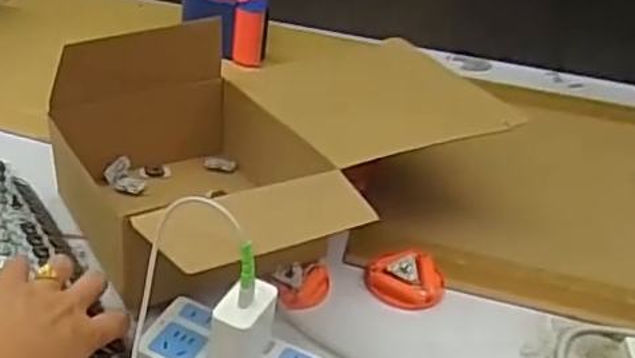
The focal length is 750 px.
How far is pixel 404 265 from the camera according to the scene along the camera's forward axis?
2.187ft

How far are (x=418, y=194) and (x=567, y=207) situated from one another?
0.144 m

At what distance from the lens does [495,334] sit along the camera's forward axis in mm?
630

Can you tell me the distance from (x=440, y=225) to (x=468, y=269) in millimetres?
95

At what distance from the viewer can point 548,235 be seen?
2.550ft

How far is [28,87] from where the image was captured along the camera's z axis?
0.914 meters

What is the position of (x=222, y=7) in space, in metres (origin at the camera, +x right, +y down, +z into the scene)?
(-0.127, -0.222, 1.000)

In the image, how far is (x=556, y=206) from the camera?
0.800 metres

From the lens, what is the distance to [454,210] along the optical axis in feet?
2.588

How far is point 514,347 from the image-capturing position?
2.028 ft

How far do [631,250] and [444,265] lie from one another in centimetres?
19.0

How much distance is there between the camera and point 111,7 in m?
1.094

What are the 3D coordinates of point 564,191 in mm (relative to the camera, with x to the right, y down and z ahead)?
(240, 16, 808)

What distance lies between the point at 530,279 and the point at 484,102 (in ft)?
0.560

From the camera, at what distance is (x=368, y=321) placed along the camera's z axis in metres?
0.624

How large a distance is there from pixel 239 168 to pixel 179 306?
23.3cm

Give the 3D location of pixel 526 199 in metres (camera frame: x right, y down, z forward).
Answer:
(0.202, 0.023, 0.801)

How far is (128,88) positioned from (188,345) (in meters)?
0.285
